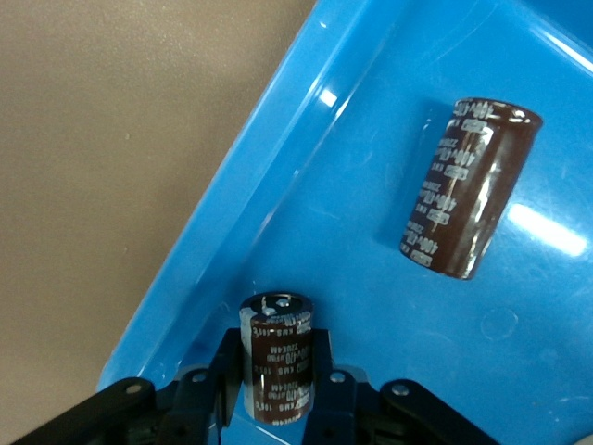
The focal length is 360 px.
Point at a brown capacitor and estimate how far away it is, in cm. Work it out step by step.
Location: (485, 146)
Edge pixels: (429, 268), (503, 102)
Size in pixels = sqrt((503 - 429)^2 + (268 - 102)^2) = 182 px
True size ≈ 6.0 cm
Depth = focal length * true size / size in pixels = 360 * 6.0 / 182 = 11.9 cm
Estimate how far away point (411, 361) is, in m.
0.17
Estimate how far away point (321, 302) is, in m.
0.16
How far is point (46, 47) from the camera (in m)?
0.15
